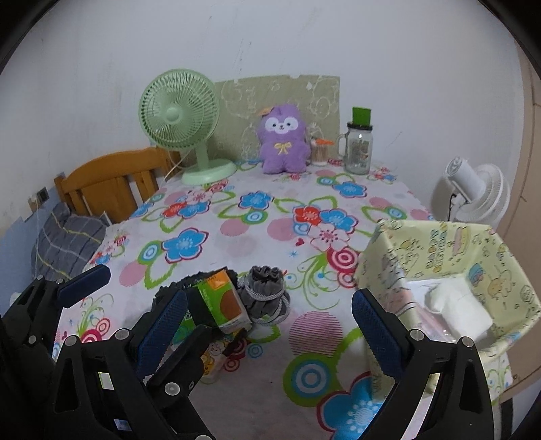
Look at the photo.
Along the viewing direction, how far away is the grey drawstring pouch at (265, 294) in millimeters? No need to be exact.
196 millimeters
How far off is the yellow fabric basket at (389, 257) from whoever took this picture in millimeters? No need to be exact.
147 millimeters
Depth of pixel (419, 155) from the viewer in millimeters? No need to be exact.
579 millimeters
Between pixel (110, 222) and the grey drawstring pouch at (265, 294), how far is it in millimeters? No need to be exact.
1001 millimeters
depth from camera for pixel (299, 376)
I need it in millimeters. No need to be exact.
163 millimeters
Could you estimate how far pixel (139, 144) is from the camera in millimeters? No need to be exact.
657 millimeters
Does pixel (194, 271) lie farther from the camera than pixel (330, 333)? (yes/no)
yes
